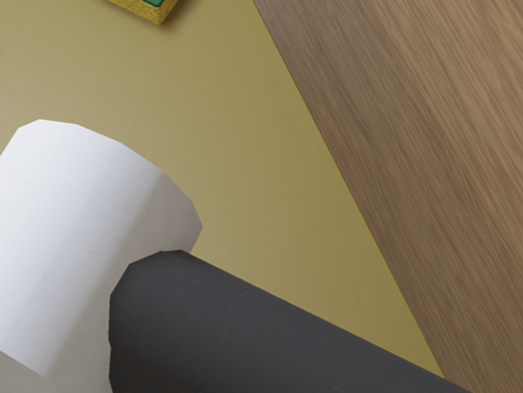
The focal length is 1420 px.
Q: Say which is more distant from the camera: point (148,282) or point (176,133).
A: point (176,133)
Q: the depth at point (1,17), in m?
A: 1.47 m
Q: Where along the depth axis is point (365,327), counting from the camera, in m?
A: 1.31 m
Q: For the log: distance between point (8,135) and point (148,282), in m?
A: 0.82 m
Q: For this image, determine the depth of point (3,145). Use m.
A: 1.40 m
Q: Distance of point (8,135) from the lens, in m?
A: 1.40 m
